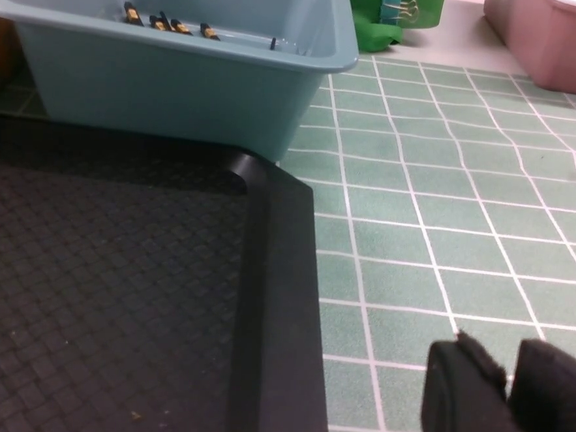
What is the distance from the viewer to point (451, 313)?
1.039ft

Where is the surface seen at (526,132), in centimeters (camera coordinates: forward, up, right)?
(50.7, 7.0, 20.0)

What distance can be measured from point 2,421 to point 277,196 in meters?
0.178

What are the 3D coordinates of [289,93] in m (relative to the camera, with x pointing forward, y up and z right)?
(0.363, 0.075, 0.001)

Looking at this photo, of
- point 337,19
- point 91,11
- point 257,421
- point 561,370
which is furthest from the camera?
point 91,11

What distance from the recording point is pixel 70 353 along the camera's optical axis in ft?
0.849

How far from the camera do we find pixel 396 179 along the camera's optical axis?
1.385 feet

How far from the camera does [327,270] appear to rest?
13.11 inches

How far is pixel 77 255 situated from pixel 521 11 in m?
0.528

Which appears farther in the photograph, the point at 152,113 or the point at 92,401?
the point at 152,113

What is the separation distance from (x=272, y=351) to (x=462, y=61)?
0.481 metres

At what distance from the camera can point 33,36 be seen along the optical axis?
343 millimetres

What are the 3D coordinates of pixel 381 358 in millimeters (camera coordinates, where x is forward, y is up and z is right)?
(286, -69, 45)

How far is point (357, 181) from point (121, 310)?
0.195 metres

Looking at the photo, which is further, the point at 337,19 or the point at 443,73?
the point at 443,73

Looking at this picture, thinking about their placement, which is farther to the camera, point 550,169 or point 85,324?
point 550,169

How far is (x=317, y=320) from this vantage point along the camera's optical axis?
0.864ft

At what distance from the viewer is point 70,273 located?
299mm

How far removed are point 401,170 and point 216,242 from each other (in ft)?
0.537

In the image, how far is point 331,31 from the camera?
407 millimetres

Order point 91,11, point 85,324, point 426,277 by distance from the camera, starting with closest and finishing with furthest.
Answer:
1. point 85,324
2. point 426,277
3. point 91,11

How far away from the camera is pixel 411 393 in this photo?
0.888 ft

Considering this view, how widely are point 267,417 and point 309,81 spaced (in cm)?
21.0
